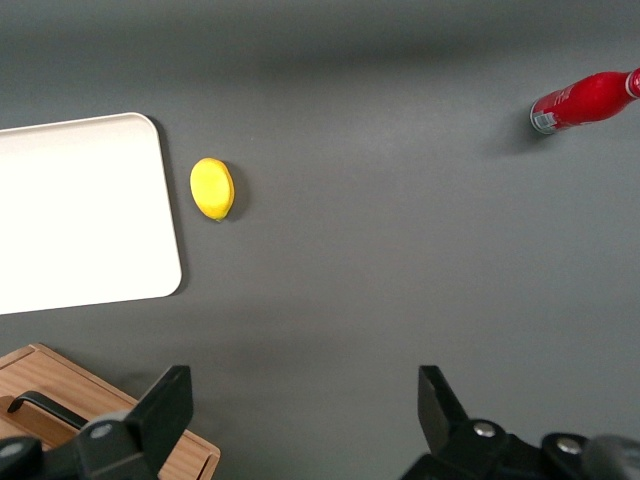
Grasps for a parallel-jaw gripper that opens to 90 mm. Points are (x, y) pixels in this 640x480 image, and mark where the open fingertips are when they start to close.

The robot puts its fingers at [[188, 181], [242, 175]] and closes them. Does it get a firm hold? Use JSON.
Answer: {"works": true}

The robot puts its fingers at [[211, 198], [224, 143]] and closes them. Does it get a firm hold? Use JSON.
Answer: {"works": false, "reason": "finger_hits_object"}

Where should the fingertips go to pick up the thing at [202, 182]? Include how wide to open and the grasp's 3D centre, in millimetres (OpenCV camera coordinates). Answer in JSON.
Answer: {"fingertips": [[189, 195], [244, 194]], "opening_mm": 80, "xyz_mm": [-155, -65, 555]}

